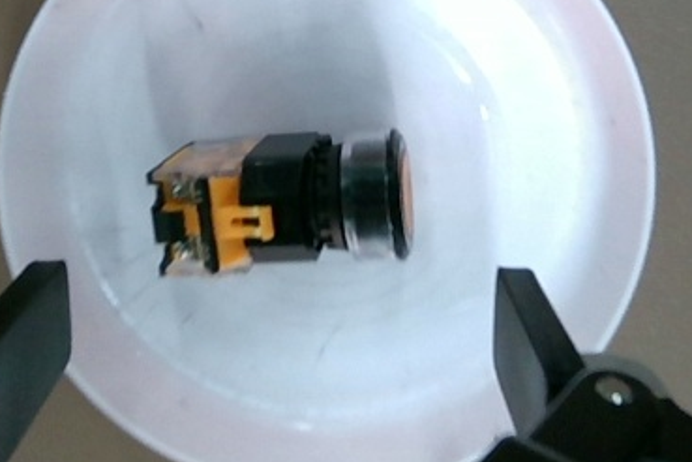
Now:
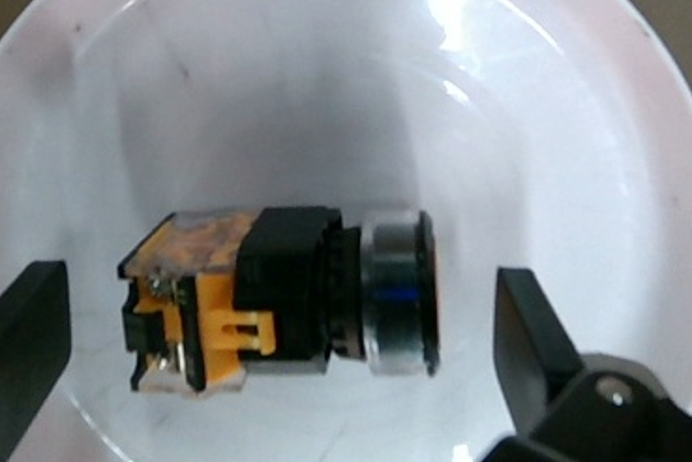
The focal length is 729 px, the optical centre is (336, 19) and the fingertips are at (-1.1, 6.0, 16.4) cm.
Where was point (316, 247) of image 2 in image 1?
[306, 158]
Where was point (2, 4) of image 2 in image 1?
out of view
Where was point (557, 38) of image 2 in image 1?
out of view
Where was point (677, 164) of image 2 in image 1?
[614, 92]
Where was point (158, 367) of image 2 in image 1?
[181, 257]
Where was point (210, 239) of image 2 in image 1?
[222, 156]
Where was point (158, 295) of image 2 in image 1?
[179, 198]
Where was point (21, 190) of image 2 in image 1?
[67, 126]
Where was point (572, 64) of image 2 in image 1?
[523, 10]
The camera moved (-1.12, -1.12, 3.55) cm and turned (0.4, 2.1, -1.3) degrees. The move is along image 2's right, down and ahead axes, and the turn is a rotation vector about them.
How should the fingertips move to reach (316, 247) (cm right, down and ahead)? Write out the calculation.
Match in image 1: (306, 158)
Lens distortion: small
Corrected for the turn = (306, 158) rotated by (-0.4, -2.1, 1.3) degrees = (276, 163)
Shift in y = 163 − 247 = -84 px
Pixels from centre = 163 − 19 = 144 px
Depth = (focal length × move down − pixels from centre × move ahead) / shift = (729 × (-1.12) − 144 × 3.55) / (-84) = (-816.48 − 511.2) / (-84) = -1327.68 / (-84) = 15.8 cm
Right of the camera = (x − centre x) × depth / focal length = (316 − 336) × 15.8 / 729 = -0.4 cm
Down from the camera = (y − centre y) × depth / focal length = (247 − 19) × 15.8 / 729 = 4.9 cm
From the fingertips = (right, down, depth) − fingertips = (-0.4, 4.9, 15.8) − (-1.1, 6.0, 16.4) = (0.7, -1.1, -0.6) cm
Would closing now pinch that exact spot? maybe
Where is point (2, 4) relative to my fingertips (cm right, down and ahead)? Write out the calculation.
Match in image 1: out of view, so can't triangulate
Estimated depth ≈ 18.1 cm
Right of the camera = (x − centre x) × depth / focal length = (2 − 336) × 18.1 / 729 = -8.3 cm
Down from the camera = (y − centre y) × depth / focal length = (4 − 19) × 18.1 / 729 = -0.4 cm
From the fingertips = (right, down, depth) − fingertips = (-8.3, -0.4, 18.1) − (-1.1, 6.0, 16.4) = (-7.2, -6.4, 1.7) cm
Would closing now pinch that exact spot? no
